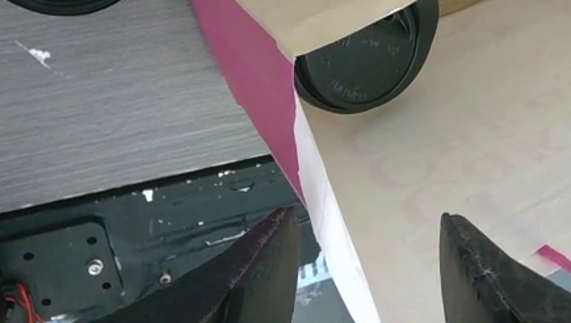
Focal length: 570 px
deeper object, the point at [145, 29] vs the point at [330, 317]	the point at [330, 317]
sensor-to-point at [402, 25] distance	28.0 cm
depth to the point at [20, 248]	41.6 cm
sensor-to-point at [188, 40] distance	39.3 cm
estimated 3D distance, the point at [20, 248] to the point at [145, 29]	17.2 cm
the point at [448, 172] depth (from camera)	24.4 cm
